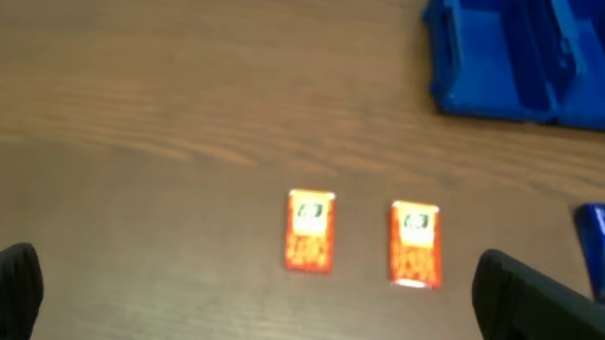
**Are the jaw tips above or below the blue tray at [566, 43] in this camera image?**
below

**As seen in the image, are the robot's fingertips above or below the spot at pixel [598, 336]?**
above

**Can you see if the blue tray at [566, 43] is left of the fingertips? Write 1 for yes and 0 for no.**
0

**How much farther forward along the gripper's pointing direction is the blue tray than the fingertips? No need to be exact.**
roughly 306 millimetres

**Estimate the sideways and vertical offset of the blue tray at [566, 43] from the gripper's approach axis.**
249 millimetres right, 44 millimetres down

